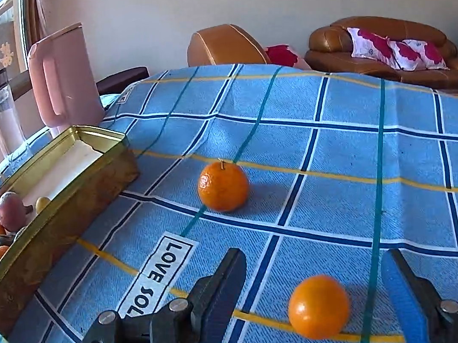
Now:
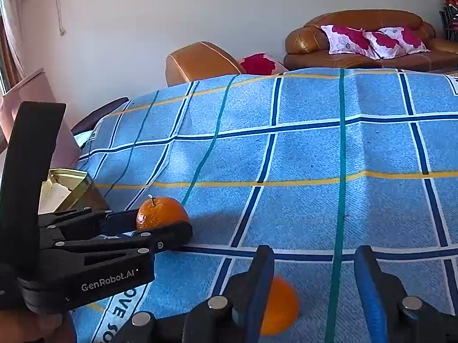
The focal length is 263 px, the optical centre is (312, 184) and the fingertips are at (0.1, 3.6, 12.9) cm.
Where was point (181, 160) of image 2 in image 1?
[222, 138]
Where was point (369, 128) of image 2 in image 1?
[404, 140]
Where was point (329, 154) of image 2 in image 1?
[368, 156]
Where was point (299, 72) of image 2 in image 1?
[344, 75]
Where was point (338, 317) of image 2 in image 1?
[377, 293]
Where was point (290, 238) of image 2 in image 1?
[334, 223]
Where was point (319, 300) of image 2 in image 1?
[360, 278]
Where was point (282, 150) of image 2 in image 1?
[324, 145]
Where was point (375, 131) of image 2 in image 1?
[408, 142]
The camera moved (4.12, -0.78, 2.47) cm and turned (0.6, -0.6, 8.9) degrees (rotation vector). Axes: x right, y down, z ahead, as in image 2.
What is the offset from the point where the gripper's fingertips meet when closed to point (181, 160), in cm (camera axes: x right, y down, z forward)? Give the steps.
In image 1: (222, 138)
Lens distortion: too large to triangulate
Depth ≈ 28.1 cm
Right of the camera ≈ -15.5 cm
Down from the camera ≈ -2.8 cm
From the fingertips = (right, down, depth) − fingertips = (-15.5, -2.8, 28.1) − (0.1, 3.6, 12.9) = (-15.6, -6.4, 15.2) cm
Between the fingers? no
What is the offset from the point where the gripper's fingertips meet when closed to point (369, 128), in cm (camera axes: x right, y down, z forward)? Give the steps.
In image 1: (404, 140)
Lens distortion: too large to triangulate
Depth ≈ 26.3 cm
Right of the camera ≈ 5.9 cm
Down from the camera ≈ -5.8 cm
From the fingertips = (right, down, depth) − fingertips = (5.9, -5.8, 26.3) − (0.1, 3.6, 12.9) = (5.8, -9.4, 13.4) cm
Between the fingers? no
